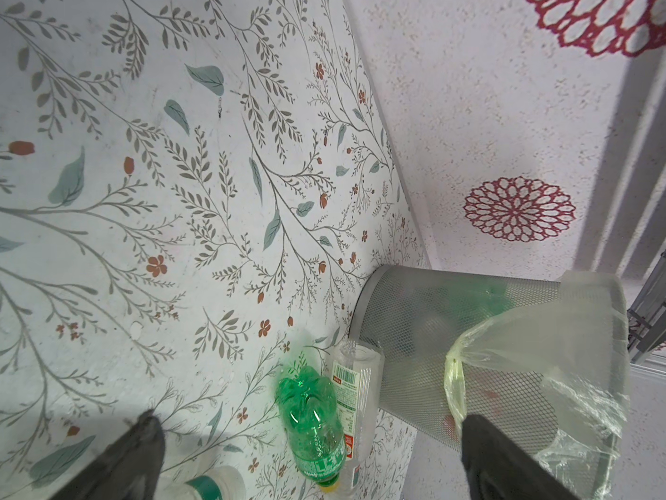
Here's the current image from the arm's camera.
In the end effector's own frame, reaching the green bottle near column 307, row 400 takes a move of 7mm to the left, 180mm down and 161mm forward.
